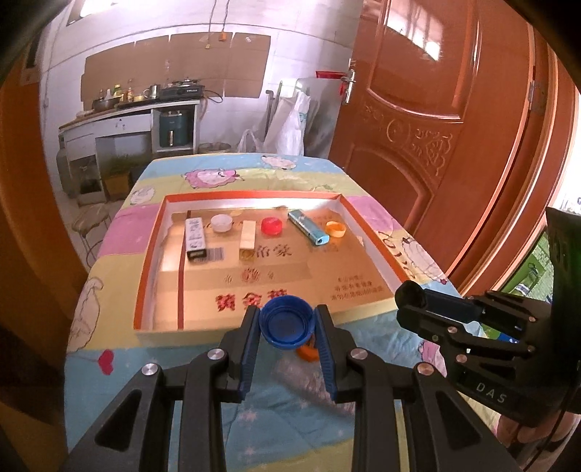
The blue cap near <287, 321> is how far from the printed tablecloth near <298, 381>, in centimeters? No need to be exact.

9 cm

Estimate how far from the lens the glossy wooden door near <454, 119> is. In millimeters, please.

416 mm.

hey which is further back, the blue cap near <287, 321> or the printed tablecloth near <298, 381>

The printed tablecloth is further.

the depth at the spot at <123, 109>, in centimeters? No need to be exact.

Approximately 95 cm.

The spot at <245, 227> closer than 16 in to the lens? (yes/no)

Yes

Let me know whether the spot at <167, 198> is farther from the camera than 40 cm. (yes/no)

No

